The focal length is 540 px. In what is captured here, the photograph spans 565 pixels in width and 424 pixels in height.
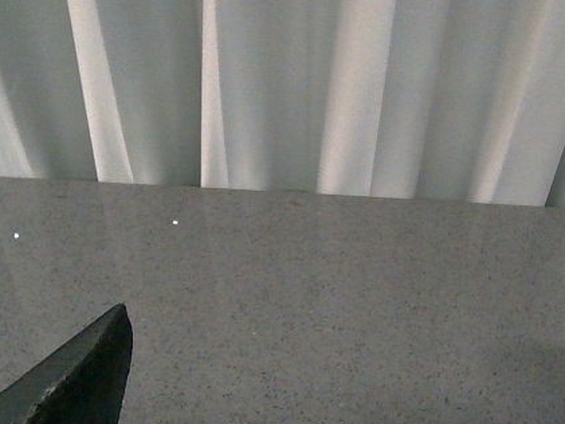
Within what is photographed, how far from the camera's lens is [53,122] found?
2.260ft

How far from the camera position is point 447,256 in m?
0.57

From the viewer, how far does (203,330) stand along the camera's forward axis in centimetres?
47.0

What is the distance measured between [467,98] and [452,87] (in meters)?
0.03

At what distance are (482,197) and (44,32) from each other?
0.56 m

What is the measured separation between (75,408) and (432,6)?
552 millimetres

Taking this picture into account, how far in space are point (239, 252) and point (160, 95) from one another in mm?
224

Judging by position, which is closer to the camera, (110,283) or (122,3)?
(110,283)

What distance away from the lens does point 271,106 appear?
634 millimetres

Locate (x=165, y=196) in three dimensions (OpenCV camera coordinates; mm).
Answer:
(-144, -19, 668)

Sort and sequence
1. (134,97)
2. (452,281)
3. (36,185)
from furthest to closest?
1. (36,185)
2. (134,97)
3. (452,281)

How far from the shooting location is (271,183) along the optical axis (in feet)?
2.28

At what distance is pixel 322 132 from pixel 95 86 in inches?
10.54

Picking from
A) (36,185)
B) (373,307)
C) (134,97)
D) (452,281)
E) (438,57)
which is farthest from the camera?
(36,185)

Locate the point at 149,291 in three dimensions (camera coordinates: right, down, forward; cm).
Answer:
(-12.6, 7.6, 51.3)

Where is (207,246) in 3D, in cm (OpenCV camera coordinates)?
(-8.0, 3.7, 58.0)

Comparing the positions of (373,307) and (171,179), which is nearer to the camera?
(373,307)

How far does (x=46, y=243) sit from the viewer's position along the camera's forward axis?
1.905 feet

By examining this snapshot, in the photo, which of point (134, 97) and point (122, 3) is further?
point (134, 97)

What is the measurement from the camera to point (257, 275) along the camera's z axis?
53.7cm

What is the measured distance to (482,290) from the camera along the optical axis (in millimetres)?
520

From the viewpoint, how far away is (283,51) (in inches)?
23.82

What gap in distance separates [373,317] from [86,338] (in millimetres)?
423
